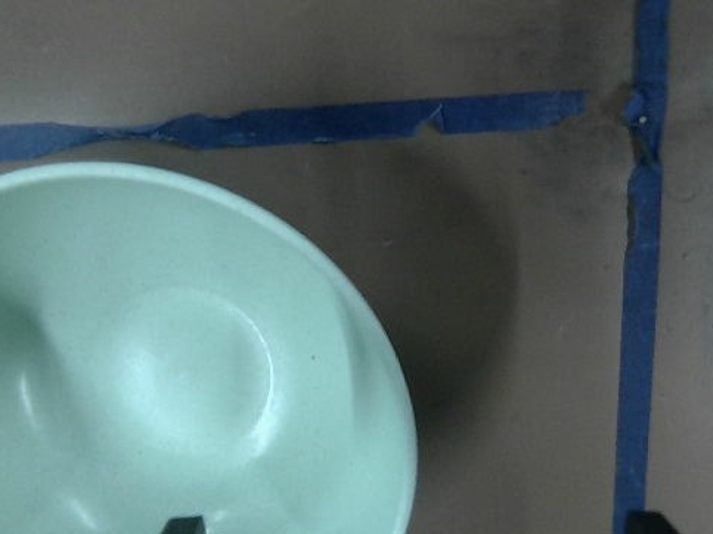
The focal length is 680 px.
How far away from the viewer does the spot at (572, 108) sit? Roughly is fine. That's 19 cm.
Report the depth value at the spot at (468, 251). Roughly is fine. It's about 20 cm away.
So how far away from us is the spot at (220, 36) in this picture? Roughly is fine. The spot at (220, 36) sits about 18 cm away.
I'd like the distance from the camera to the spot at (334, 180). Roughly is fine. Its depth is about 19 cm.
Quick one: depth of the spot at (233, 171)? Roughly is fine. Around 19 cm.
